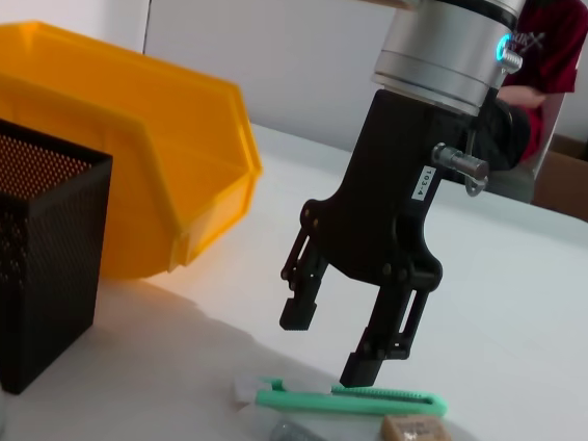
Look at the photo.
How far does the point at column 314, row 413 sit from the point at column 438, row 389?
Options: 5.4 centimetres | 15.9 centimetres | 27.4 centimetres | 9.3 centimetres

9.3 centimetres

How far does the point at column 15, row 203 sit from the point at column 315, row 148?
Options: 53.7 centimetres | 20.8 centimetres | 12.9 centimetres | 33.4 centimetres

53.7 centimetres

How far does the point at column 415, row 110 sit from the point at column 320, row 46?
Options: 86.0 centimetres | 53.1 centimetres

53.1 centimetres

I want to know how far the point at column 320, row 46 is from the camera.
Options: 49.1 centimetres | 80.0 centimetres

80.0 centimetres

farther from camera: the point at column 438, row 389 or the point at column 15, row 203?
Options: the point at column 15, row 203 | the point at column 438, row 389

the point at column 438, row 389

